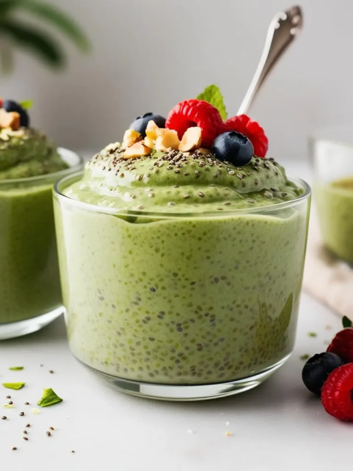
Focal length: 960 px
Q1. From the camera, how far is the raspberry at (x=196, y=118)?
A1. The camera is 347 millimetres from the raspberry at (x=196, y=118).

Q2. What's the camera's distance to point (x=26, y=201)?
A2. Around 380 millimetres.

Q3. Can you measure the silver spoon at (x=273, y=49) to the glass rim at (x=180, y=215)?
A3. My estimate is 115 millimetres.

Q4. Tell me the distance between the camera and the silver spoon at (x=273, y=49).
A4. Around 397 millimetres.

Q5. Checking: how far is point (x=351, y=203) from my camera right now?
A5. The depth is 489 millimetres.

